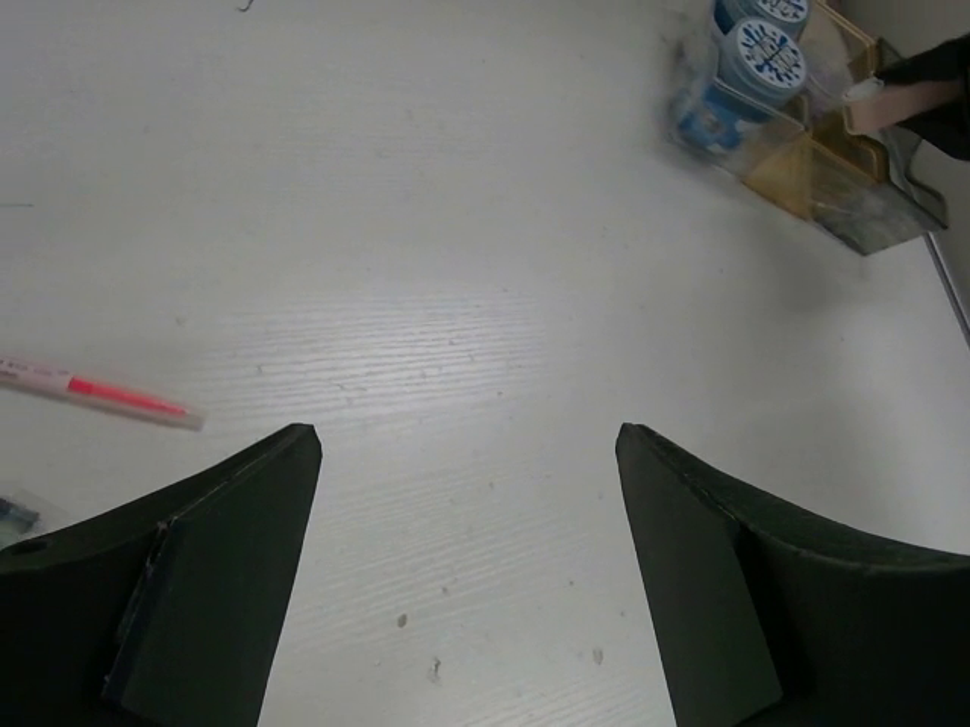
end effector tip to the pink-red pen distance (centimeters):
20.6
